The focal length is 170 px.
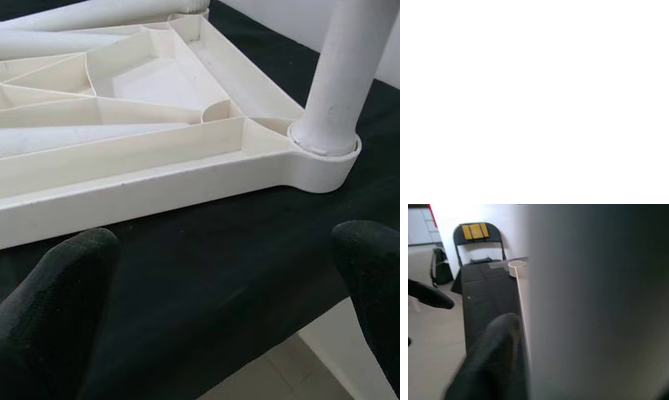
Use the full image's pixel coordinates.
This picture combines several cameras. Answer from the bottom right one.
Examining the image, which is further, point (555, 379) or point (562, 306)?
point (562, 306)

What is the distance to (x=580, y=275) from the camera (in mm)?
81

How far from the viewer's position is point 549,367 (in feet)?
0.174

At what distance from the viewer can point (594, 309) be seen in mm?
47

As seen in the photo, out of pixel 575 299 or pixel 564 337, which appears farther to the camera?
pixel 575 299

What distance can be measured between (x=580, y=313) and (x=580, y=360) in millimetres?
14

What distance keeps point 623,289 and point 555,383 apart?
3.4cm

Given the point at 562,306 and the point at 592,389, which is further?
the point at 562,306

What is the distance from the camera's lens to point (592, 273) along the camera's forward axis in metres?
0.069

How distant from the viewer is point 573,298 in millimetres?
87

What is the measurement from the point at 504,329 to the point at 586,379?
0.167 ft

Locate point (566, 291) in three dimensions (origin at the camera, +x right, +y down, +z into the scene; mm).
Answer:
(15, -5, 93)

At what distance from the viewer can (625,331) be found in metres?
0.043

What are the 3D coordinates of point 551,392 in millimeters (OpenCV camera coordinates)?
(4, 29, 52)

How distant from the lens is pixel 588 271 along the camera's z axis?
61 millimetres

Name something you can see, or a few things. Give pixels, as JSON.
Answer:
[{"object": "dark folding chair", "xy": [476, 235]}]

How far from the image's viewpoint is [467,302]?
0.457 meters

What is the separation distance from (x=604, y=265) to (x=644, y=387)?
0.046 meters
